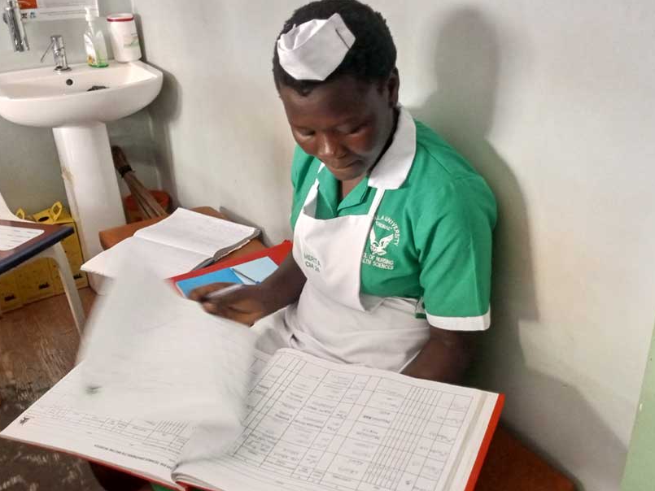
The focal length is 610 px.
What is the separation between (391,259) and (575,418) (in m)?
0.39

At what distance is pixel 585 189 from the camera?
2.72 feet

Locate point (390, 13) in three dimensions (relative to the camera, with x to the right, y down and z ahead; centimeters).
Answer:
(11, -40, 106)

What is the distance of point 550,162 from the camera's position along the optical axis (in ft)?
2.86

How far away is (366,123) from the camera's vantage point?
88 centimetres

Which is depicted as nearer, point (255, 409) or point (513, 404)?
point (255, 409)

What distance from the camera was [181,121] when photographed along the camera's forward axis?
2.19 metres

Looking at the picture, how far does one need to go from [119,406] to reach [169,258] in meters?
0.85

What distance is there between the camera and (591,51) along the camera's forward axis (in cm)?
76

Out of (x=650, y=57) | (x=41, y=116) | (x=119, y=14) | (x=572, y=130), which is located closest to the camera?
(x=650, y=57)

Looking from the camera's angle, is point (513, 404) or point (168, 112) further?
point (168, 112)

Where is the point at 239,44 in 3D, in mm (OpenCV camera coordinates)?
(-227, -523, 1600)

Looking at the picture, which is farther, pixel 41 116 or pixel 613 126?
pixel 41 116

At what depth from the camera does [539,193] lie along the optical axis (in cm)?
91

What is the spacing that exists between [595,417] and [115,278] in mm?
739

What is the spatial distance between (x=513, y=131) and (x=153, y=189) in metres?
2.02

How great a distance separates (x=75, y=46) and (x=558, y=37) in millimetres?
2028

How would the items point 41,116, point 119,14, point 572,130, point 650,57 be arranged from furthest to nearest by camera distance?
1. point 119,14
2. point 41,116
3. point 572,130
4. point 650,57

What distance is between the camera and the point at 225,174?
1.95 meters

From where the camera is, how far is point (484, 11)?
0.88 meters

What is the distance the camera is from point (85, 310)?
7.42 feet

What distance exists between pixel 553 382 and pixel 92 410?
718mm

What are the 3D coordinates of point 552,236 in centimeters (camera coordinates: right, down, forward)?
(34, -1, 91)
